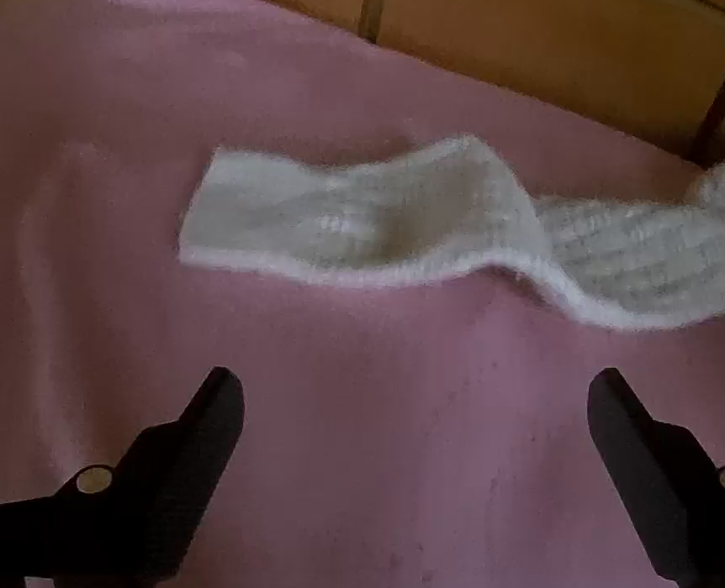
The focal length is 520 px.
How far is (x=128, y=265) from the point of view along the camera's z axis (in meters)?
0.22

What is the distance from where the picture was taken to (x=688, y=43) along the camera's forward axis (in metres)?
0.39

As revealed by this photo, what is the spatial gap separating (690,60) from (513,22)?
0.19 m

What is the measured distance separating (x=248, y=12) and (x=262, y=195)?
0.31m

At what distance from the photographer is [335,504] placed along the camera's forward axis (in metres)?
0.17

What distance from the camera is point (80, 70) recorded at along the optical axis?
0.33 m

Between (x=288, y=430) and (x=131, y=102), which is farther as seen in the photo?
(x=131, y=102)

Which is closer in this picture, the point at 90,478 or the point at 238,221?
the point at 90,478

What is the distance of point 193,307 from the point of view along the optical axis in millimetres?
212

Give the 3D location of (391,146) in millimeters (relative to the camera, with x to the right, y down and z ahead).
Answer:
(18, -96, 328)

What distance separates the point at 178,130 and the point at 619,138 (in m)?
0.38

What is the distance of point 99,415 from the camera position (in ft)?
0.58

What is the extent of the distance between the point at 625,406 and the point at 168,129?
0.29m

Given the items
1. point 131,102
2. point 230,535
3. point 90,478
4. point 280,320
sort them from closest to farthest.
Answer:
point 90,478 → point 230,535 → point 280,320 → point 131,102

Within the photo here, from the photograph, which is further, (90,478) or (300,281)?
(300,281)

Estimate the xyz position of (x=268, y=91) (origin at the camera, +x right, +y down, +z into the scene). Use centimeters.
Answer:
(-6.9, -14.2, 34.5)

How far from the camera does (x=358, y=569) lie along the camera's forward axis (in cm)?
15.4

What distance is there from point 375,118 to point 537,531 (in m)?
0.28

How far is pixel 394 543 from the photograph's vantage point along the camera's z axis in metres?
0.16

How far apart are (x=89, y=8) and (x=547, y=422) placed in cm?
53.4

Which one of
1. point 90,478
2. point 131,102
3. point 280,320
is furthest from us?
point 131,102

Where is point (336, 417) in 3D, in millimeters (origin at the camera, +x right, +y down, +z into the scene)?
(-10, 46, 190)

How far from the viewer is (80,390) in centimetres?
18.0
